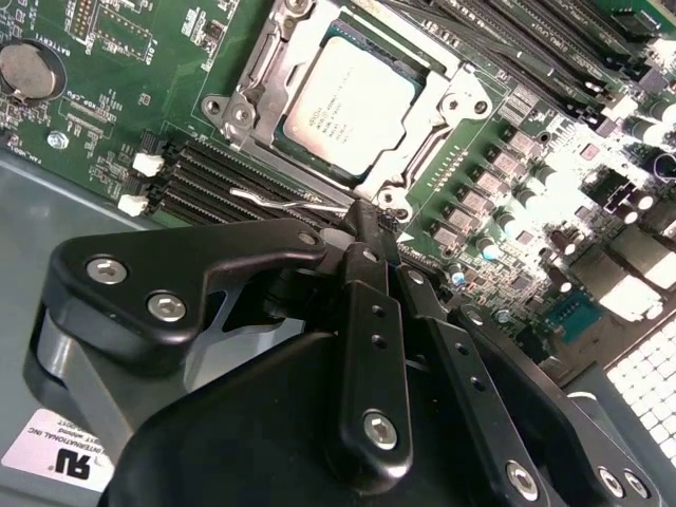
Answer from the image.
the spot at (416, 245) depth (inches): 8.0
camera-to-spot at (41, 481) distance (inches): 4.0
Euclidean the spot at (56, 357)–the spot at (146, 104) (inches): 5.1
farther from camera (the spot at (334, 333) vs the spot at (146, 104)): spot at (146, 104)
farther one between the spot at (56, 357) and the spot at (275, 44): spot at (275, 44)
